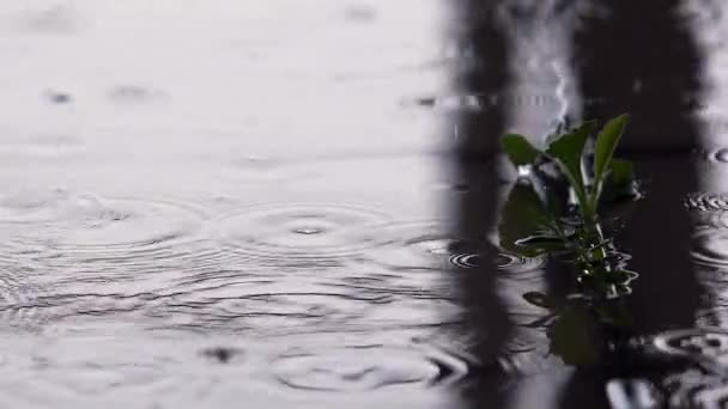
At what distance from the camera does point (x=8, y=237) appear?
Around 0.847 m.
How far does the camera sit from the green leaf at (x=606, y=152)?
Around 0.802 m.
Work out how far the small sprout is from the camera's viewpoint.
Around 0.807 m.
